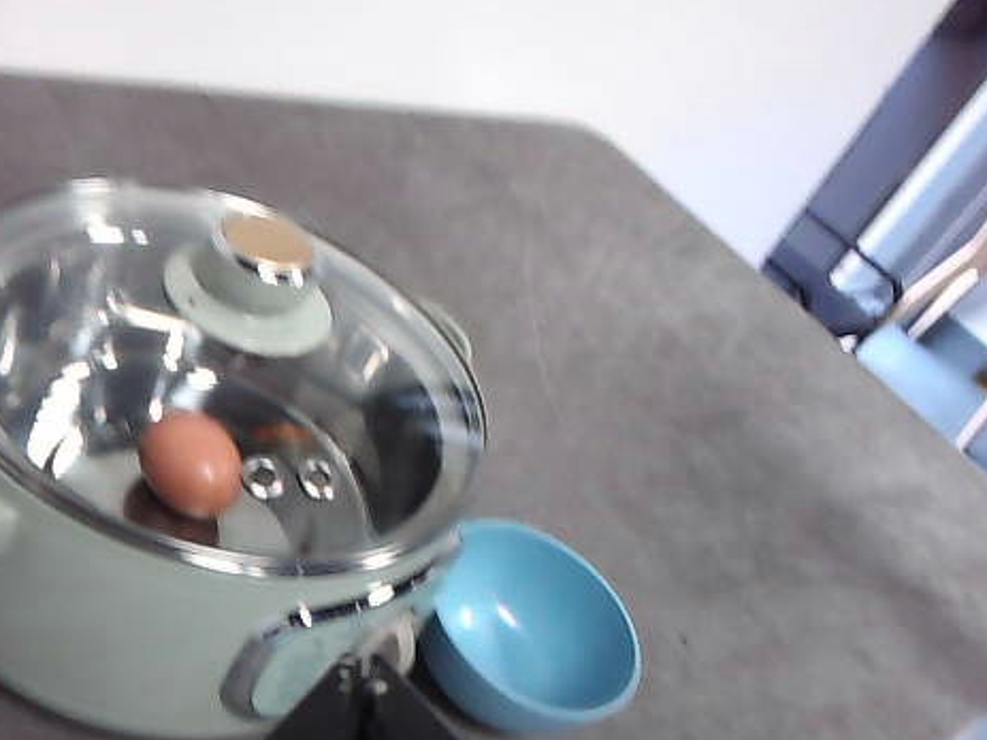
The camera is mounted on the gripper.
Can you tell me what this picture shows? A pale green pot with a glass lid sits on a grey table beside a blue bowl, with a brown egg visible at the pot.
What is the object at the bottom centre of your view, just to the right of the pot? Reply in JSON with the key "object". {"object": "blue bowl"}
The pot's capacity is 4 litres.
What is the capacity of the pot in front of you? The pot's capacity is 4 litres.
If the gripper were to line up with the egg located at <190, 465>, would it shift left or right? Left.
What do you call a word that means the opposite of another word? A word that means the opposite of another is called an antonym.
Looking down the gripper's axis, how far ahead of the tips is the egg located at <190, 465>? Approximately 30.3 cm.
